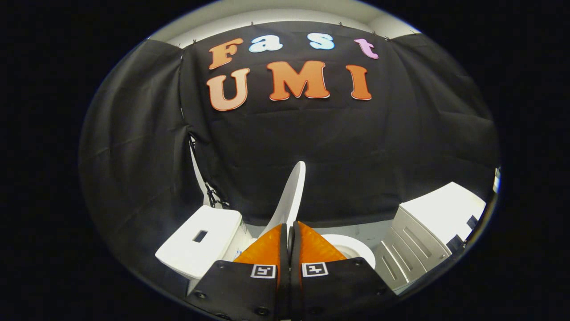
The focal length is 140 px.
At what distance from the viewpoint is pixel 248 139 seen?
3.505 ft

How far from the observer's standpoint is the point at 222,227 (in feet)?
1.53

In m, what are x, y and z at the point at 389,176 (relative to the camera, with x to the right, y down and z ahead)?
(0.940, 0.150, 1.092)

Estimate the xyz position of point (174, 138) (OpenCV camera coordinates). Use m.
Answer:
(-1.011, -0.242, 0.948)

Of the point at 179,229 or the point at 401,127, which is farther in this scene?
the point at 401,127

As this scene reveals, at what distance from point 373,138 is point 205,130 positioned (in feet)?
4.71

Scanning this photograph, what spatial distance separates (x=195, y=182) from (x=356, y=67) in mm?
1928

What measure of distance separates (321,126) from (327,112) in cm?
13.1

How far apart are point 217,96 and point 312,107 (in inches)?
29.88

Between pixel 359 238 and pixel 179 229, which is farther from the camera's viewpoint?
pixel 359 238

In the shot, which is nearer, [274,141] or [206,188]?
[274,141]

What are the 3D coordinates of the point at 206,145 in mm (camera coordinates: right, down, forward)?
(-774, -190, 1184)

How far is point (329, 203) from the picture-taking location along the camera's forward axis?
49.02 inches

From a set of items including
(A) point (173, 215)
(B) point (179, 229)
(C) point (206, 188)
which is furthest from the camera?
(C) point (206, 188)

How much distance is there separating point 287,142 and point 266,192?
1.805ft

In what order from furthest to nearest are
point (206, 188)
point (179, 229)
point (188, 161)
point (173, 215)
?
point (206, 188) > point (188, 161) > point (173, 215) > point (179, 229)

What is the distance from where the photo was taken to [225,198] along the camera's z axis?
145.8 cm

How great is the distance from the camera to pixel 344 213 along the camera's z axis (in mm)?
1289

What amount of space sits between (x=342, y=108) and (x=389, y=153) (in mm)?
601

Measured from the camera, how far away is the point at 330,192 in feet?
3.91

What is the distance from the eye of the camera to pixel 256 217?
142.0cm

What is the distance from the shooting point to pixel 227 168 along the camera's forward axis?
1.22 m

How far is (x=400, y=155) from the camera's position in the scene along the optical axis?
39.52 inches
